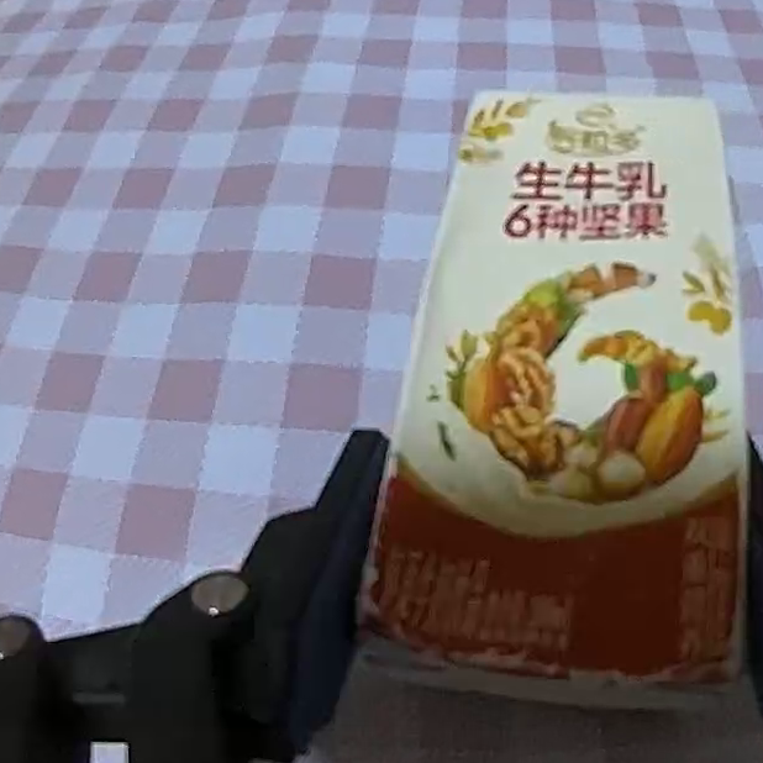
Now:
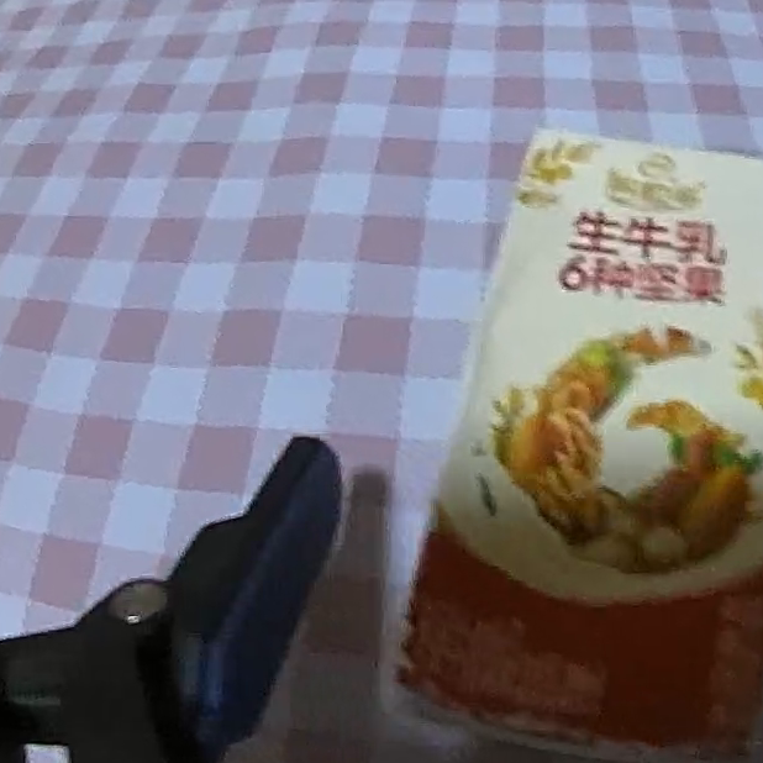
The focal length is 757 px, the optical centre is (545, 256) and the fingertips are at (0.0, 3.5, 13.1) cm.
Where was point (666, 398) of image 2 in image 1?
[615, 330]
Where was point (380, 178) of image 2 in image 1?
[348, 131]
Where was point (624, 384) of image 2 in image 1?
[573, 320]
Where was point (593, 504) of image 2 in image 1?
[550, 439]
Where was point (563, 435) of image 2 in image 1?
[516, 375]
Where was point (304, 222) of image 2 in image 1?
[273, 171]
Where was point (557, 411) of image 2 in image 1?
[509, 353]
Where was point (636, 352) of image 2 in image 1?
[583, 289]
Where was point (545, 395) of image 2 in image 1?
[497, 339]
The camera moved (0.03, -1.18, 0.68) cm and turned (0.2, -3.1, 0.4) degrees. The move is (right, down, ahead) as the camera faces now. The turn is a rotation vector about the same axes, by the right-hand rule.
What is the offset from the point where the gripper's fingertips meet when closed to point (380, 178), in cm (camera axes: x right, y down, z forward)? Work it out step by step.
Match in image 1: (348, 131)
Lens distortion: small
With the camera's turn undone = (348, 131) rotated by (-0.2, 3.1, -0.4) degrees = (390, 136)
Disparity in y = 136 − 178 = -42 px
Pixels from centre = 136 − 256 = -120 px
Depth = (focal length × move down − pixels from centre × move ahead) ÷ disparity = (757 × (-1.18) − (-120) × 0.68) ÷ (-42) = (-893.26 − (-81.6)) ÷ (-42) = -811.66 ÷ (-42) = 19.3 cm
Right of the camera = (x − centre x) × depth ÷ focal length = (380 − 545) × 19.3 ÷ 757 = -4.2 cm
Down from the camera = (y − centre y) × depth ÷ focal length = (178 − 256) × 19.3 ÷ 757 = -2.0 cm
Offset = (right, down, depth) − fingertips = (-4.2, -2.0, 19.3) − (0.0, 3.5, 13.1) = (-4.2, -5.5, 6.2) cm
Between the fingers? no
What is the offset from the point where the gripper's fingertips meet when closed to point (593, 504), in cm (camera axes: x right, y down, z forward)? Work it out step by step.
Match in image 1: (550, 439)
Lens distortion: too large to triangulate
Estimated depth ≈ 11.3 cm
Right of the camera ≈ 0.7 cm
Down from the camera ≈ 3.9 cm
Offset = (right, down, depth) − fingertips = (0.7, 3.9, 11.3) − (0.0, 3.5, 13.1) = (0.7, 0.4, -1.8) cm
Between the fingers? yes
